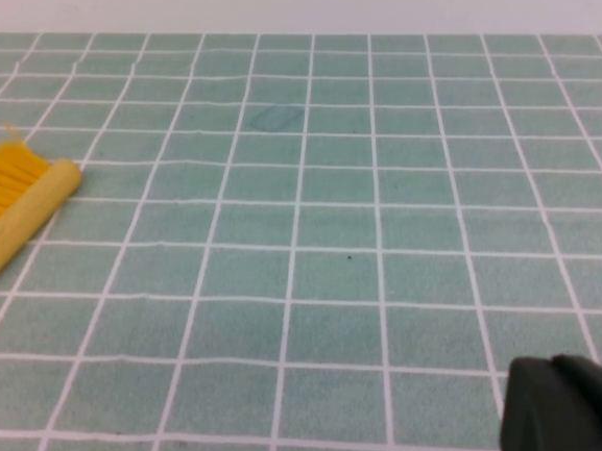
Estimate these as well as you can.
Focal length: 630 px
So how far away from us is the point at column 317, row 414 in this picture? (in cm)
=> 26.5 centimeters
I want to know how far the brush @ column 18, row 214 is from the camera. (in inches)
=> 13.5 inches
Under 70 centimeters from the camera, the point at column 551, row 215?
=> yes
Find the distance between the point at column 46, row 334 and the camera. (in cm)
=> 29.8 centimeters
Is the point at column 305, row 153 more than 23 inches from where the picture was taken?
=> no
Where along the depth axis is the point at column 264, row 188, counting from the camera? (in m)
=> 0.378 meters
